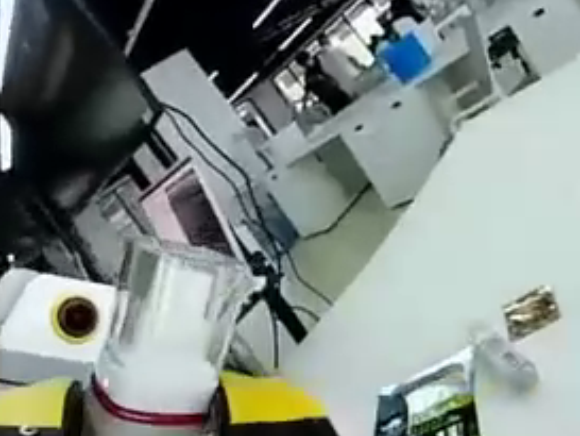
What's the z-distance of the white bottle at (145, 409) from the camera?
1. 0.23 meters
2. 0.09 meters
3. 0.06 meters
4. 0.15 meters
2. 0.09 meters
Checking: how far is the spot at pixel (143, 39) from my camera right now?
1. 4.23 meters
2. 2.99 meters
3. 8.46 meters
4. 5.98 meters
1. 4.23 meters
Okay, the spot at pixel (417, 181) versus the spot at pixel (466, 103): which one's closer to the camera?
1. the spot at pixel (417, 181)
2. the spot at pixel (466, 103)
2. the spot at pixel (466, 103)
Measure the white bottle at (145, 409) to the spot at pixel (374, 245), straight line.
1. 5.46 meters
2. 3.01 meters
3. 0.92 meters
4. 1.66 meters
2. 3.01 meters
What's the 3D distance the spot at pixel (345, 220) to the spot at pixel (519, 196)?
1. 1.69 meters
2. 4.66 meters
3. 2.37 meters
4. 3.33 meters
4. 3.33 meters
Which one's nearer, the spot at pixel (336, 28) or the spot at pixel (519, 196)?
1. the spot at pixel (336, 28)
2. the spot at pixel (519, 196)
2. the spot at pixel (519, 196)
